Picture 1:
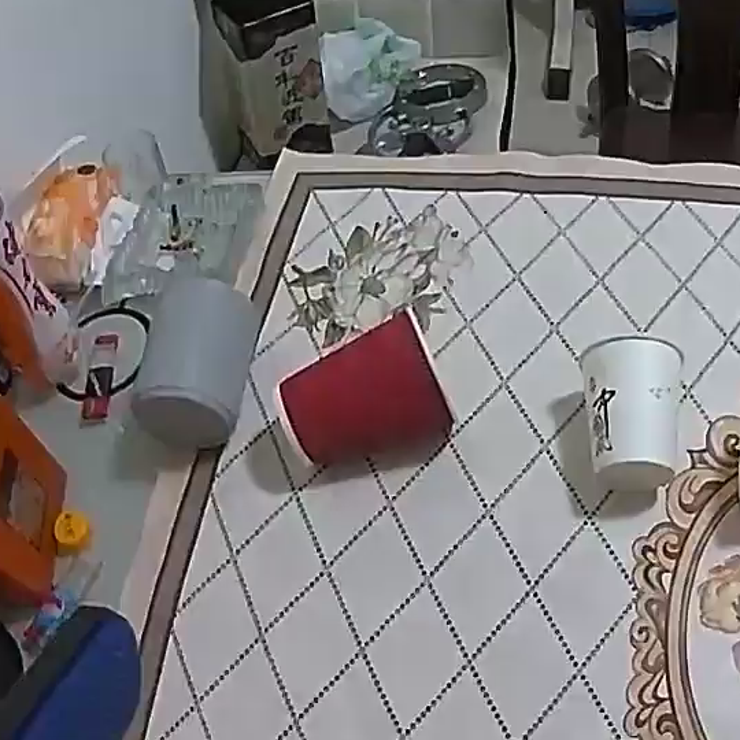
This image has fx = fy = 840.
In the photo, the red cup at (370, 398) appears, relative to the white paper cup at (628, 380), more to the left.
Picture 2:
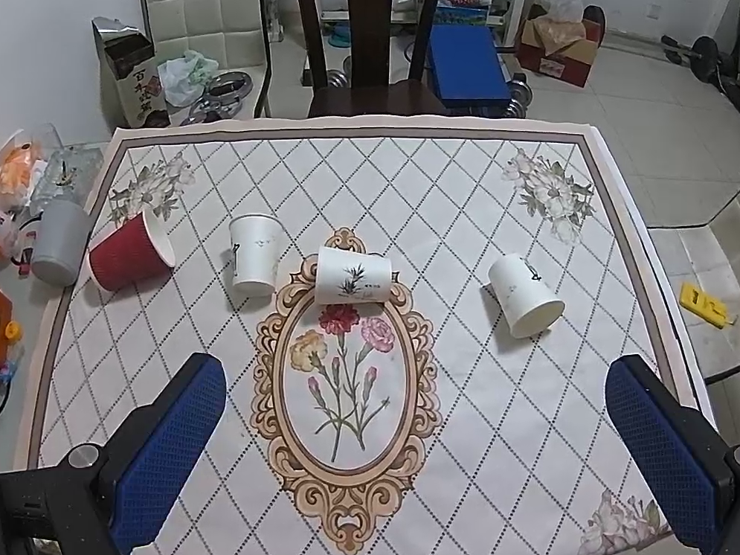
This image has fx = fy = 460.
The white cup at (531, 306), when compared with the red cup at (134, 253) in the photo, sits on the right.
